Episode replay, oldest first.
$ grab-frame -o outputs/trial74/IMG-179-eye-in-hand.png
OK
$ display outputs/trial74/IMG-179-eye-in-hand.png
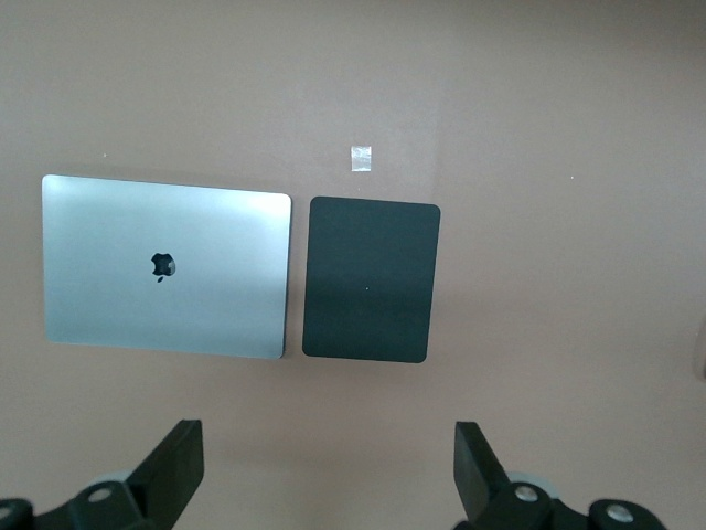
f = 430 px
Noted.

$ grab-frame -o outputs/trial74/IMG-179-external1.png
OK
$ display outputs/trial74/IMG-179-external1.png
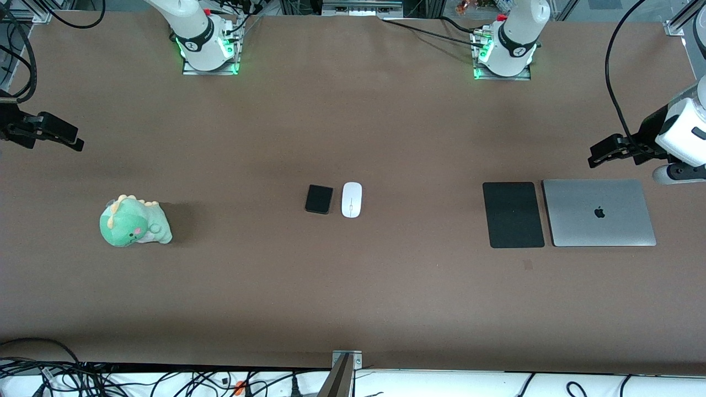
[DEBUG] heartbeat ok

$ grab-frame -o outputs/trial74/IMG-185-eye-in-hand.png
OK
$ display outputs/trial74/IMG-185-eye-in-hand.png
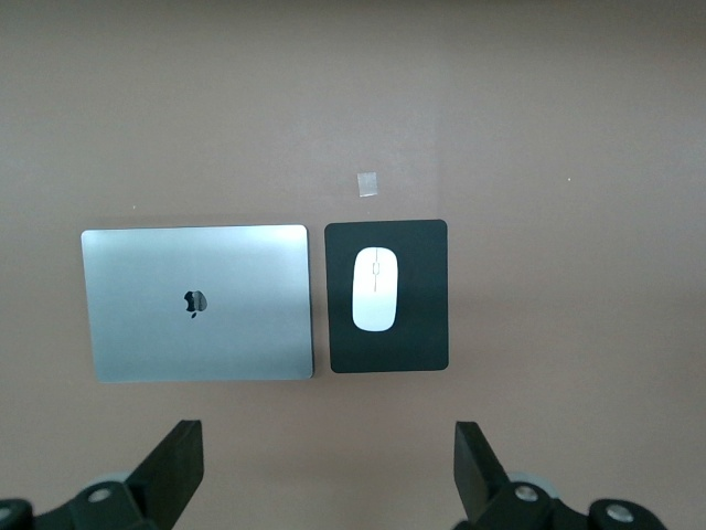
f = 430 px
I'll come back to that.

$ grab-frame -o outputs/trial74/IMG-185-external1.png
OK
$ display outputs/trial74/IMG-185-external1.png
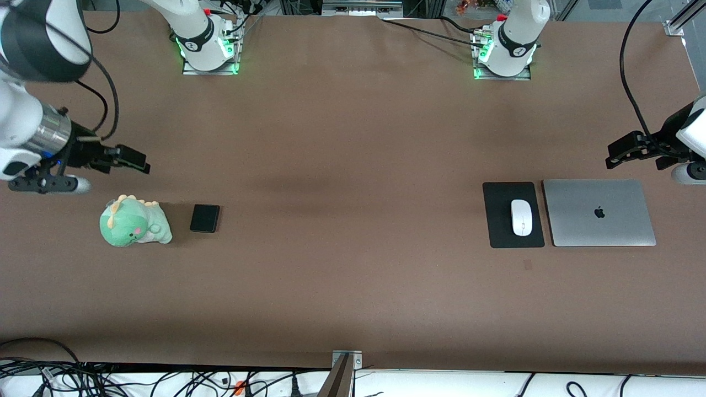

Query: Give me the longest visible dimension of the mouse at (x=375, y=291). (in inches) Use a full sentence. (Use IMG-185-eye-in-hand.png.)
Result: The longest measurement of the mouse at (x=375, y=291) is around 4.4 in.
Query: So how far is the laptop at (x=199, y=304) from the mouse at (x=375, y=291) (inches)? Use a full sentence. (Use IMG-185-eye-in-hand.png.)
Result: A straight line from the laptop at (x=199, y=304) to the mouse at (x=375, y=291) would be 9.4 in long.
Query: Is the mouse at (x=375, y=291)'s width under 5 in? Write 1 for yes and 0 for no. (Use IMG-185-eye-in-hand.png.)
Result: 1
